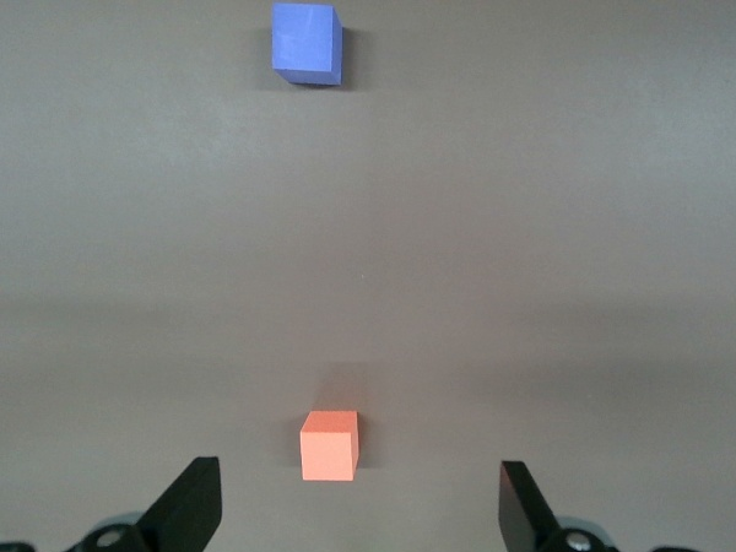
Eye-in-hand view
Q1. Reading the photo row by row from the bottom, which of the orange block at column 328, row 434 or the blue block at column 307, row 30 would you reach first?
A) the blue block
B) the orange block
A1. B

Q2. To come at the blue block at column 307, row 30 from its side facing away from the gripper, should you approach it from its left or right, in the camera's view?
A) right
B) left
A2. B

